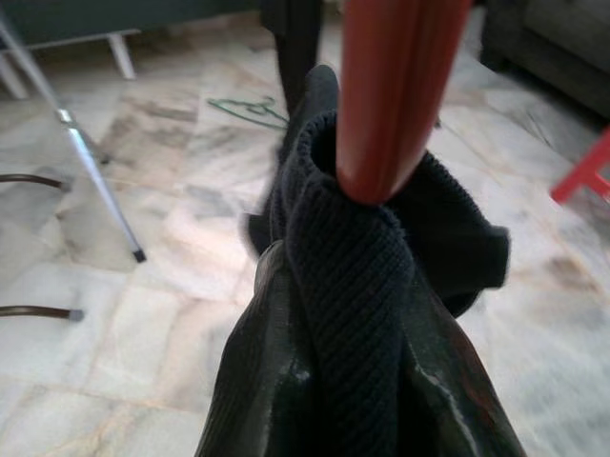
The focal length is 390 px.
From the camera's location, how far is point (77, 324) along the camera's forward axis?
784 millimetres

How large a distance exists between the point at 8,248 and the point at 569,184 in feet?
4.602

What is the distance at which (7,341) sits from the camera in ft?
2.487

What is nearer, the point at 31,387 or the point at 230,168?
the point at 31,387

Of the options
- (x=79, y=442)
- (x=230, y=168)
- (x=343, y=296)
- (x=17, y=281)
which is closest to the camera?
(x=343, y=296)

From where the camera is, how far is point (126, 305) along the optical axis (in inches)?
31.99

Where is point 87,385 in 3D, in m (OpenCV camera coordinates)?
(-0.416, 0.298, 0.713)

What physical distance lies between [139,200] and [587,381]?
43.03 inches

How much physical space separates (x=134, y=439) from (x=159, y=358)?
14.2 cm

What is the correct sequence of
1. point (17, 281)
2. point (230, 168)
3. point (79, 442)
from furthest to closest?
point (230, 168) > point (17, 281) > point (79, 442)

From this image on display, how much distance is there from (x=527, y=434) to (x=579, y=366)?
203 mm

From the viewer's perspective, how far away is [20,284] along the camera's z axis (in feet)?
2.720

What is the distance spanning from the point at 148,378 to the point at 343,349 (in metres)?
0.788

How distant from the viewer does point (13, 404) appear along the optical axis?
687mm

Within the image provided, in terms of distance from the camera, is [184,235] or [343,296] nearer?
[343,296]

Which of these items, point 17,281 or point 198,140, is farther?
point 198,140

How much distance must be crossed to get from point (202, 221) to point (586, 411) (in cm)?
90.5

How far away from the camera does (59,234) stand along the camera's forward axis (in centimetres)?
91.2

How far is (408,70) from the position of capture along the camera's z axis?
51mm

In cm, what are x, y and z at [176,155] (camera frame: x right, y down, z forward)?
(-38.2, -20.6, 110.7)

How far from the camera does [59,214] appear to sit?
0.952 m

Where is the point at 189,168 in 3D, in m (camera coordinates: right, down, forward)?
(-0.335, -0.163, 1.073)

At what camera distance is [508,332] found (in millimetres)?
816
